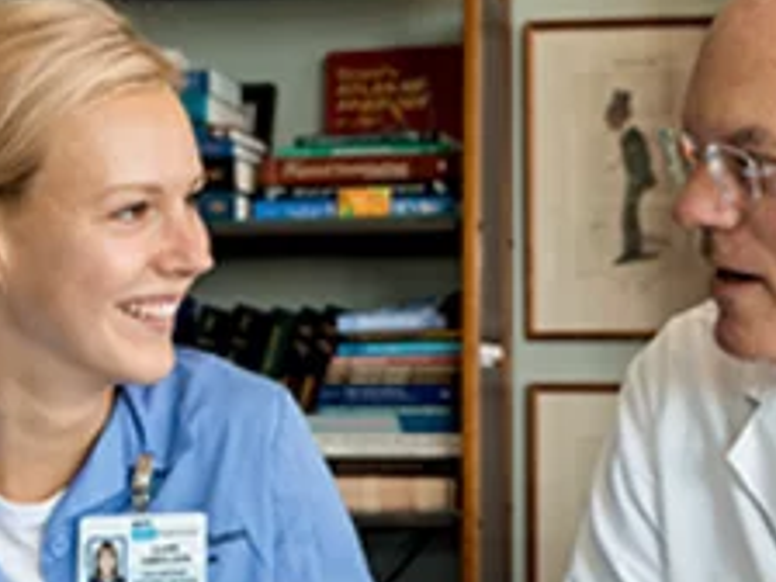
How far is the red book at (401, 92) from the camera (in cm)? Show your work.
Opposite edges: (322, 92), (463, 92)
Actual size ≈ 27.1 cm
Size in pixels = 463 - 322 = 141 px
Focal length ≈ 1580 px
Depth = focal length × actual size / size in pixels = 1580 × 27.1 / 141 = 303.7 cm
